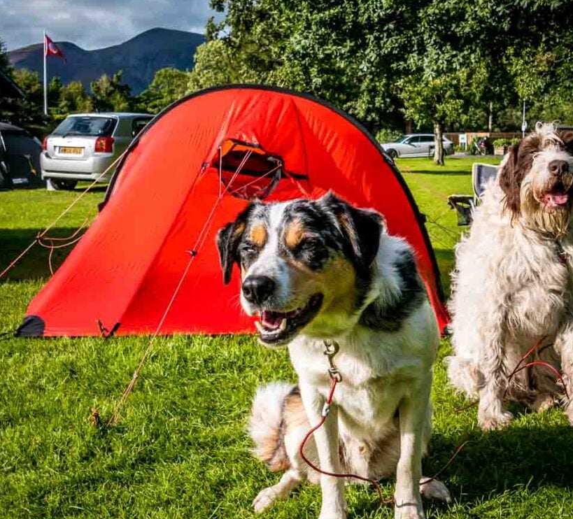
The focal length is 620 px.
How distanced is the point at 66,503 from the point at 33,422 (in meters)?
0.94

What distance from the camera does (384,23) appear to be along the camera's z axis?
1463cm

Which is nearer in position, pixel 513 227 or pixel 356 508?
pixel 356 508

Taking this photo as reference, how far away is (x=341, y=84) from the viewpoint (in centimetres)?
1828

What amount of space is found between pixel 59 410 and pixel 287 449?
1651 mm

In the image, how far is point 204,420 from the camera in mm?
3814

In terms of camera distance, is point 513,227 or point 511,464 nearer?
point 511,464

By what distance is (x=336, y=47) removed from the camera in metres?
15.2

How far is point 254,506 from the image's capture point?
9.41 ft

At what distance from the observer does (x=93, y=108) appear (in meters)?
56.4

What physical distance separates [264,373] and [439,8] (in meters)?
11.2

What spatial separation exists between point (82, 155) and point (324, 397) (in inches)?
559

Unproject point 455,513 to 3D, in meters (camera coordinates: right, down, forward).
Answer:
(0.75, 1.13, 2.75)

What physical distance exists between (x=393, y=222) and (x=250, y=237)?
2931 millimetres

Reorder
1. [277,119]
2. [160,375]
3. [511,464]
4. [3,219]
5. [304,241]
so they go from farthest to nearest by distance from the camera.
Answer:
[3,219], [277,119], [160,375], [511,464], [304,241]

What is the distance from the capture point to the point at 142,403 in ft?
13.1

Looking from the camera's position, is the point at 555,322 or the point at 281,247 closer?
the point at 281,247

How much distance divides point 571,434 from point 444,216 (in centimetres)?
896

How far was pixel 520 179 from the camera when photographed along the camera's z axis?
3771 millimetres

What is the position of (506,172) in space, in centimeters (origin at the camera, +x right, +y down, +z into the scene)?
(140, -56, 390)

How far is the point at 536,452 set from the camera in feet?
10.9

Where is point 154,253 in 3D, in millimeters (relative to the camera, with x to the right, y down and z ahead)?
(-1071, -49, 5071)

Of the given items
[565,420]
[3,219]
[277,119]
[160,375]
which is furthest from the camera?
[3,219]
